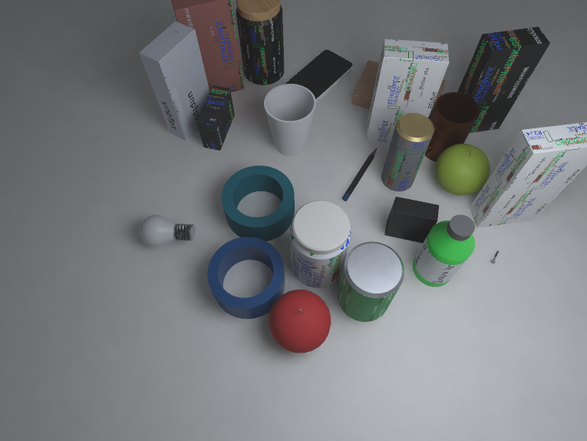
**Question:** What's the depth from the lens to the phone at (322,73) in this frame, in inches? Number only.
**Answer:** 33

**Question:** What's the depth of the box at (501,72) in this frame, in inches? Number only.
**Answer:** 26

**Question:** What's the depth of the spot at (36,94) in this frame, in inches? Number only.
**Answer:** 33

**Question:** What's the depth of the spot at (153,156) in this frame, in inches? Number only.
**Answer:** 30

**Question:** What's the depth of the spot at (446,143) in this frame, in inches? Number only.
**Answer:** 28

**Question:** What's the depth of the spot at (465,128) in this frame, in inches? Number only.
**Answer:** 26

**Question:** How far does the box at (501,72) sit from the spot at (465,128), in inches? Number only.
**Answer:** 4

